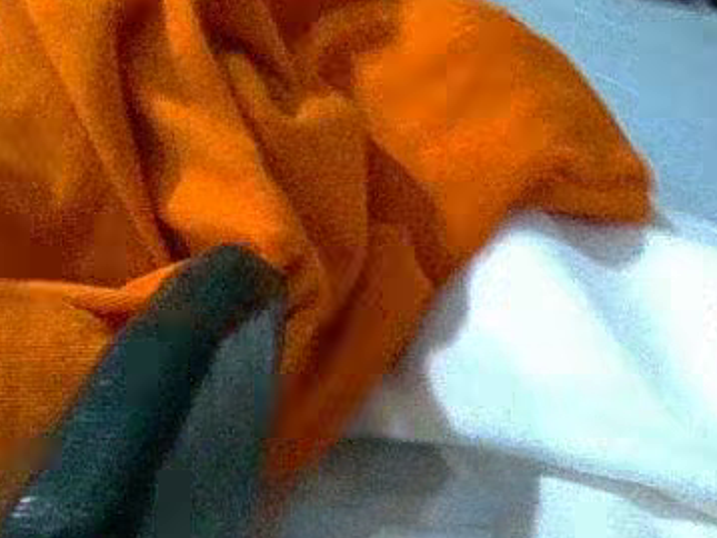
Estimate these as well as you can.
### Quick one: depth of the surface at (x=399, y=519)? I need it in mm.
The depth is 160 mm.

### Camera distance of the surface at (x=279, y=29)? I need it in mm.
It's 193 mm away.

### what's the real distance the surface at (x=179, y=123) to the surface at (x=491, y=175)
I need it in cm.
Straight line: 7 cm.

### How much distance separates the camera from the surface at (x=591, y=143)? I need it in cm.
Its depth is about 19 cm.

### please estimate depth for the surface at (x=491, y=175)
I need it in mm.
That's 176 mm.

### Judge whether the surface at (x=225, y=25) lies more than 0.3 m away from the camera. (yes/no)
no

